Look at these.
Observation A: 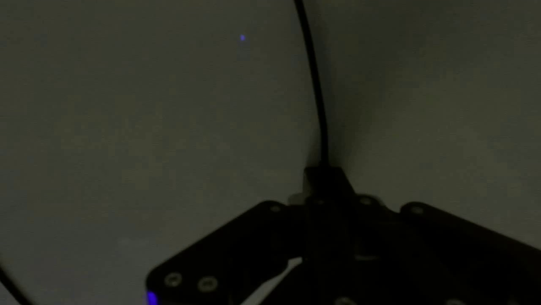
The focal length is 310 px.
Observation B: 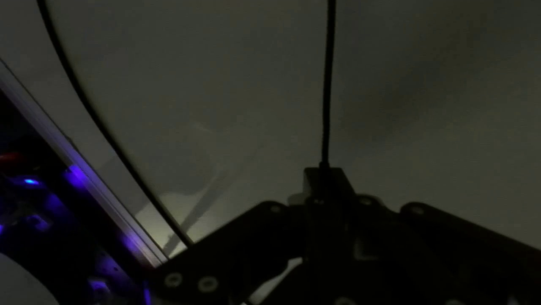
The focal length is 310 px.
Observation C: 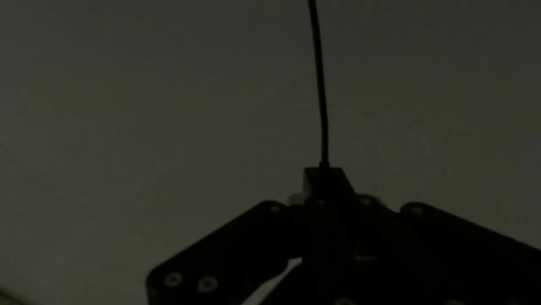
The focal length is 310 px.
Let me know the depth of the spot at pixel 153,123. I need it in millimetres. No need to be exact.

277 millimeters

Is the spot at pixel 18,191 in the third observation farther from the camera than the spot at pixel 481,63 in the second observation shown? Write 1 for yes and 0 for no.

1

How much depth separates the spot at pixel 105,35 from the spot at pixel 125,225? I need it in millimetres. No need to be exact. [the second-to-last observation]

101 millimeters

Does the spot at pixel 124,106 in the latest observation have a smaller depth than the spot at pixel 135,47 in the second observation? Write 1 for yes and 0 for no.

0

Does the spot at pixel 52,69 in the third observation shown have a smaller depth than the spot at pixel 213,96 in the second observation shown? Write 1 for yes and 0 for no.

0

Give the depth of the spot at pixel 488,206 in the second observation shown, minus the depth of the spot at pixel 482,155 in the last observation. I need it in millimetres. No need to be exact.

-73 millimeters

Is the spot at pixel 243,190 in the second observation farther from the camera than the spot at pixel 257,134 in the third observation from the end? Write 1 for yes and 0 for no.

1

